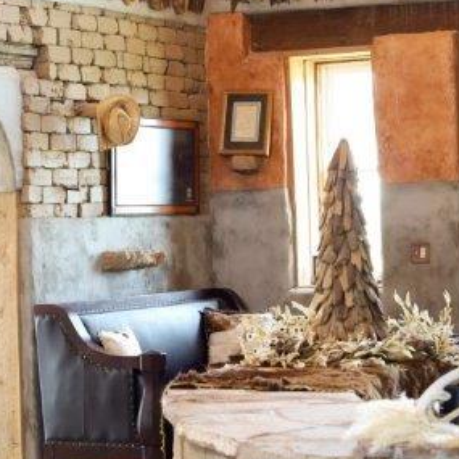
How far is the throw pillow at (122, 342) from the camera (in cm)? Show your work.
Edge pixels: (99, 343), (139, 343)
Actual size ≈ 23.7 cm
Size in pixels = 139 − 99 = 40 px
Focal length ≈ 1520 px
Distance = focal length × actual size / size in pixels = 1520 × 23.7 / 40 = 900.6 cm
